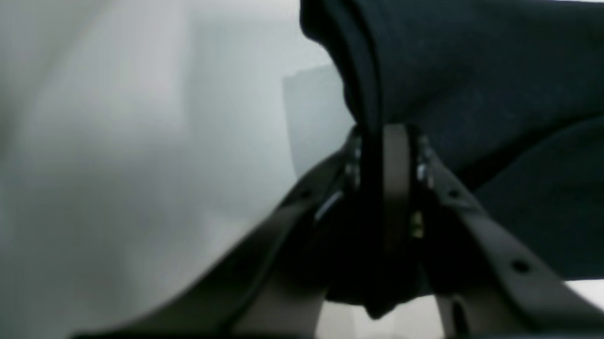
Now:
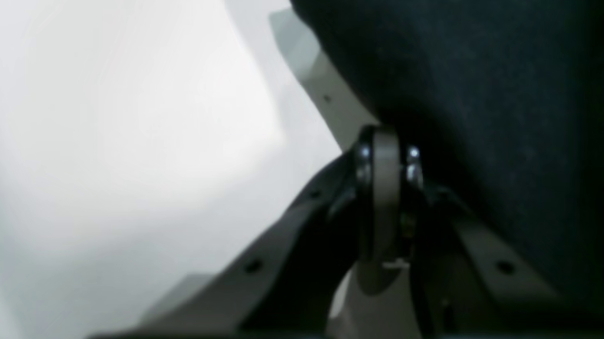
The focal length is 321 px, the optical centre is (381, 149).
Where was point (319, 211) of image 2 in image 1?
on the gripper
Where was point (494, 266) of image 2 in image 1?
on the gripper
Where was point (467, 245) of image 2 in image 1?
on the gripper
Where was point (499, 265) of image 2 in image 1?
on the gripper
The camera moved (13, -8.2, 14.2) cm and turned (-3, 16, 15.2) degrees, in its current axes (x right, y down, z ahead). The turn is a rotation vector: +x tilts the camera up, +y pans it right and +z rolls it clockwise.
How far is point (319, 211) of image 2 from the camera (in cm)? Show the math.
Same point in image 1: it moves with the camera, so can't triangulate
Depth by eye ≈ 8.2 cm
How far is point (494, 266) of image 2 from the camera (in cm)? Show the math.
Same point in image 1: it moves with the camera, so can't triangulate
Depth by eye ≈ 6.2 cm
